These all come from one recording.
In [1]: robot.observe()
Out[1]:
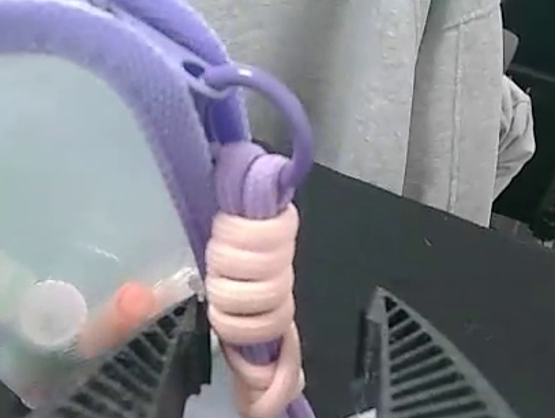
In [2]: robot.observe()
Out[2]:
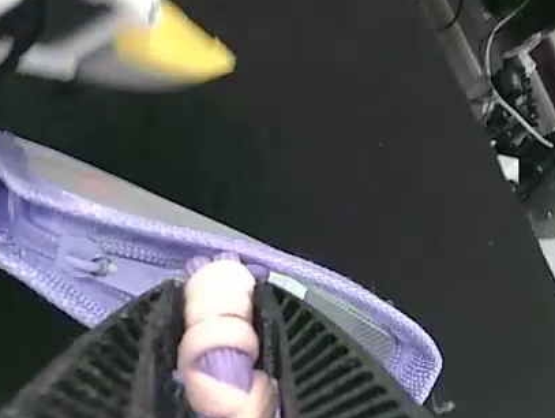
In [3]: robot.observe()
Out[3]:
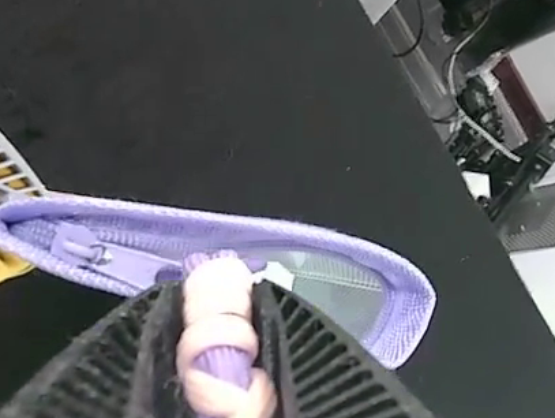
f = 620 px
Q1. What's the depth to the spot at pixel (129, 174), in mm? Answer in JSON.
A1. {"value_mm": 362}

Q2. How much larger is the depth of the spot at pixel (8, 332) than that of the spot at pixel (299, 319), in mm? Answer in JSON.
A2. {"value_mm": 189}

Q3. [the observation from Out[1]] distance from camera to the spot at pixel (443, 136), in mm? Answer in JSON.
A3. {"value_mm": 627}

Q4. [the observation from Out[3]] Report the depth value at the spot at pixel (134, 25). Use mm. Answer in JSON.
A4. {"value_mm": 382}

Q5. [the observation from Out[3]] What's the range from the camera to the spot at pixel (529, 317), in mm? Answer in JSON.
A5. {"value_mm": 534}

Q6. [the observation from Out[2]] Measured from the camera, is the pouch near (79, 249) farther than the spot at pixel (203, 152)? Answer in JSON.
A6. {"value": false}

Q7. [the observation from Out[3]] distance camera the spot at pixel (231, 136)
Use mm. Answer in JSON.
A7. {"value_mm": 406}

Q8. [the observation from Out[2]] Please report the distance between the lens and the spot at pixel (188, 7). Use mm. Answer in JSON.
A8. {"value_mm": 378}

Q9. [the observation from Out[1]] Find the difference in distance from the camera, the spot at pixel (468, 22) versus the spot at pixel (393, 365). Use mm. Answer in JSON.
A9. {"value_mm": 460}

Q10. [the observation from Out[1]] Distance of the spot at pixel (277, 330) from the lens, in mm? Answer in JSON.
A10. {"value_mm": 122}

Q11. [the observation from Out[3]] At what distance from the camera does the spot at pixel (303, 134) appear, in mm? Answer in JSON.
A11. {"value_mm": 439}

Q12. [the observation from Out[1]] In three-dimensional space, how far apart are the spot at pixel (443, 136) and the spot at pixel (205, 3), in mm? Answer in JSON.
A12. {"value_mm": 269}

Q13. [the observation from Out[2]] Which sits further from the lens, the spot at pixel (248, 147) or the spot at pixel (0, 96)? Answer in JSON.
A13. {"value": "spot at pixel (248, 147)"}

